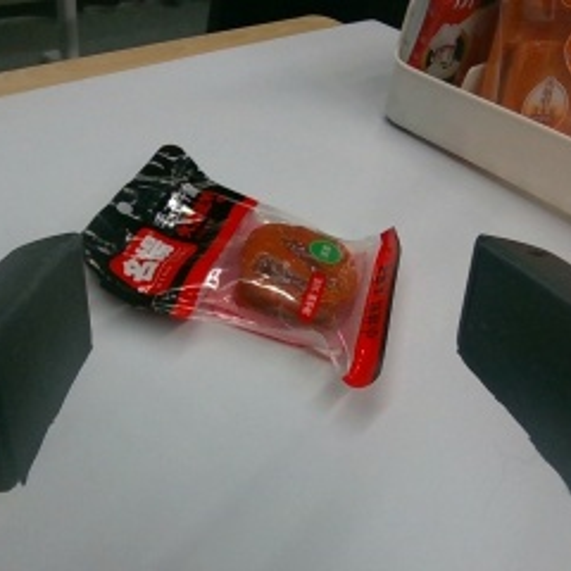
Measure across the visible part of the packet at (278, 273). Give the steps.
True span ≈ 14.9 cm
Endpoints: (106, 207), (388, 315)
Apparent span = √((388 - 106)² + (315 - 207)²) = 302 px
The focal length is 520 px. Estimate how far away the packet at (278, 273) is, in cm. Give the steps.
Depth = focal length · true span / apparent span = 520 · 14.9 / 302 = 25.7 cm
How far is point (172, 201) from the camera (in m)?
0.28
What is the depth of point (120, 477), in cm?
18.2
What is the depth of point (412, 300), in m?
0.27
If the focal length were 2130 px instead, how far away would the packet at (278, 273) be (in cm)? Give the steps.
Depth = focal length · true span / apparent span = 2130 · 14.9 / 302 = 105.1 cm
